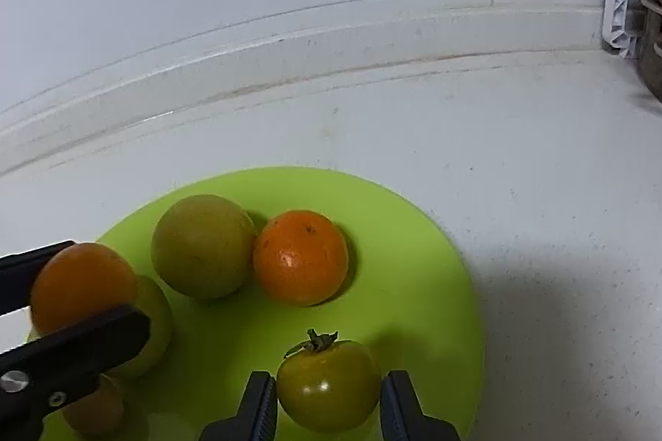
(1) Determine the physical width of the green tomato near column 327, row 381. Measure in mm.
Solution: My estimate is 28 millimetres.
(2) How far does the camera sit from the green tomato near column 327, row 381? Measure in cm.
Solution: Close to 11.3 centimetres.
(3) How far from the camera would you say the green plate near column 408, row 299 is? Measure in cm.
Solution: About 18.4 centimetres from the camera.
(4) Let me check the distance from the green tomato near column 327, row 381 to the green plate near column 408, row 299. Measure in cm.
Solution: Just about 8.0 centimetres.
